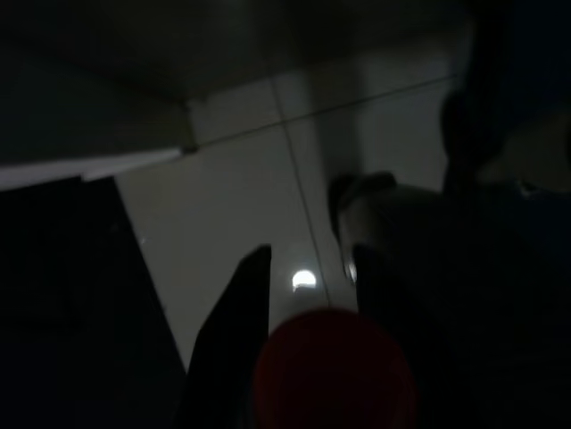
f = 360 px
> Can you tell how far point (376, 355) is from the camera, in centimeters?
6.5 centimeters, roughly.
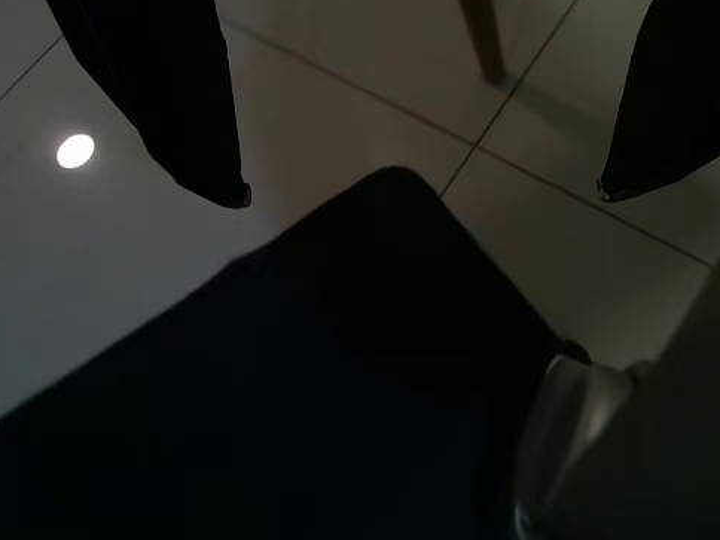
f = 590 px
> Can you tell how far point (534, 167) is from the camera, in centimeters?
70.4 centimeters, roughly.
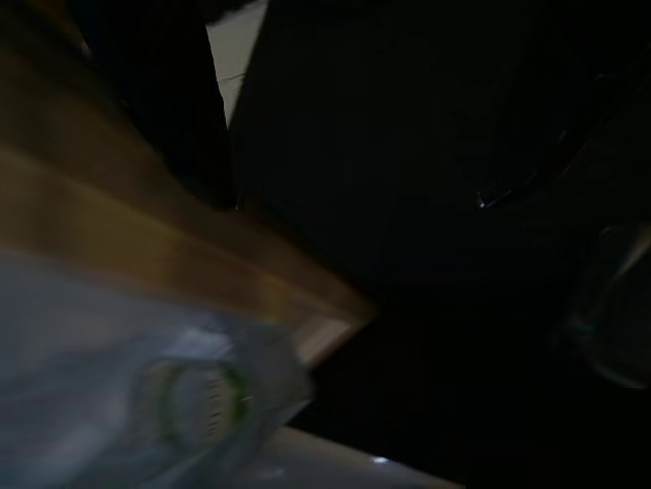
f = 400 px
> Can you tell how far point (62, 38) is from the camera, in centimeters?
10.3 centimeters, roughly.
